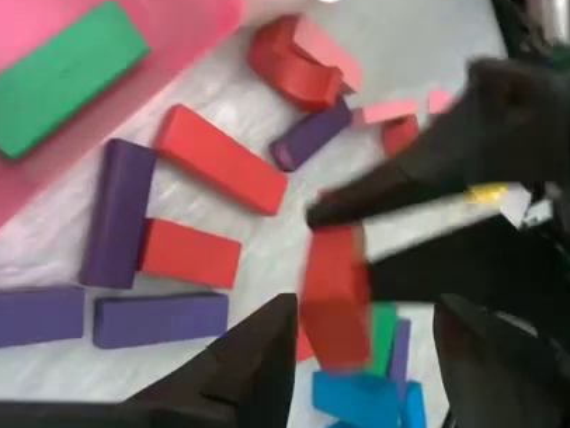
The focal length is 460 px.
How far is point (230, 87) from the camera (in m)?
0.294
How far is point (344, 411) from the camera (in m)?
0.336
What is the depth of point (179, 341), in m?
0.273
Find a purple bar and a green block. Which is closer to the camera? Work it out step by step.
Purple bar: at (129, 160), depth ≈ 23.4 cm
Green block: at (40, 91), depth ≈ 20.1 cm
Depths: 20.1 < 23.4
Answer: green block
